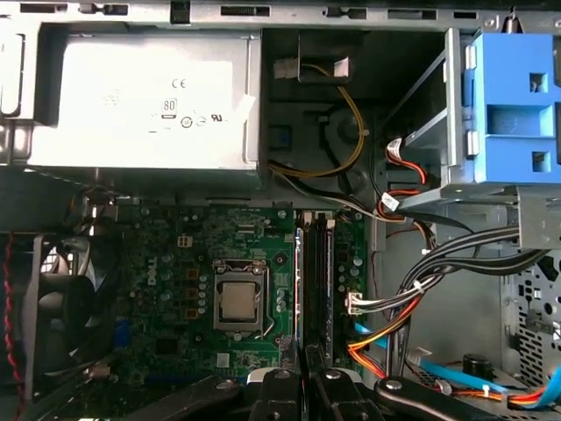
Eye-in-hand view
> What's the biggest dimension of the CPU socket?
6.9 cm
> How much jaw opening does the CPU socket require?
4.6 cm
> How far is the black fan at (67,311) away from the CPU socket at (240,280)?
14.5 cm
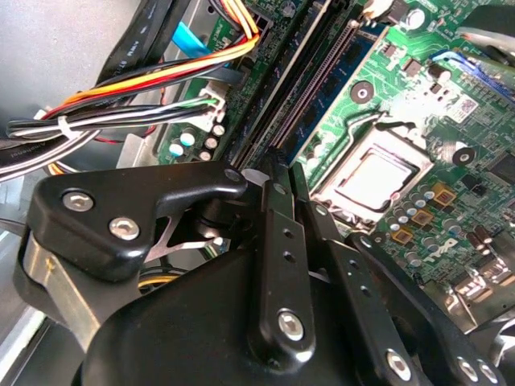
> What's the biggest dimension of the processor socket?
6.5 cm
